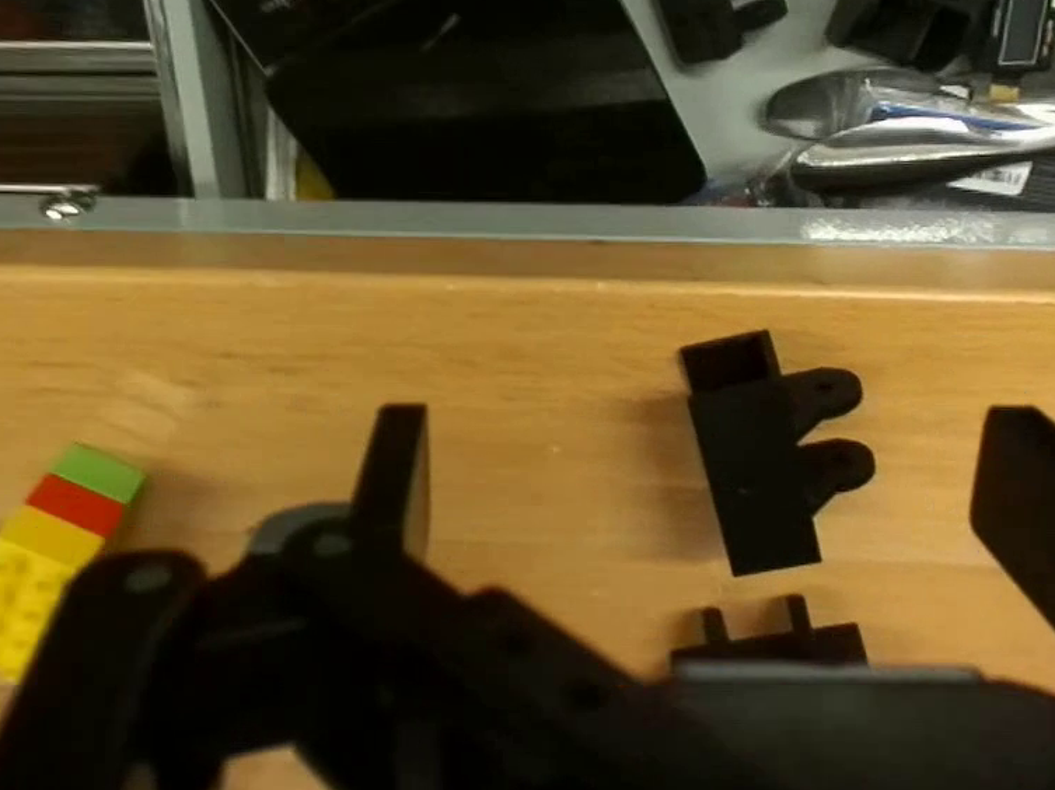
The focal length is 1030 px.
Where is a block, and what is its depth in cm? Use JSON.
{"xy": [88, 465], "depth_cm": 40.1}
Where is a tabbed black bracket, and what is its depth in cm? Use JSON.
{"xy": [761, 406], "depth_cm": 33.0}
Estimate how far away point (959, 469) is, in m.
0.375
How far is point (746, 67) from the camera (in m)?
0.463
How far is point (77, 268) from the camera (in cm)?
37.1
